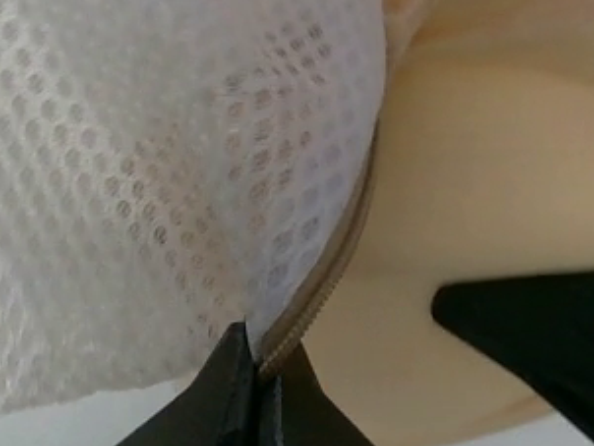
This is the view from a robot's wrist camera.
Q1. Which is closer: pixel x=195, y=437, pixel x=543, y=346?
A) pixel x=543, y=346
B) pixel x=195, y=437
A1. B

Q2. Depth estimate for pixel x=469, y=199, please.
A) 184 millimetres
B) 260 millimetres
A2. A

Q3. please estimate depth for pixel x=482, y=238
A) 187 millimetres
B) 78 millimetres
C) 121 millimetres
D) 289 millimetres
A3. A

Q4. What's the z-distance of pixel x=150, y=435 from the camera?
A) 174 millimetres
B) 91 millimetres
C) 335 millimetres
D) 47 millimetres
A4. B

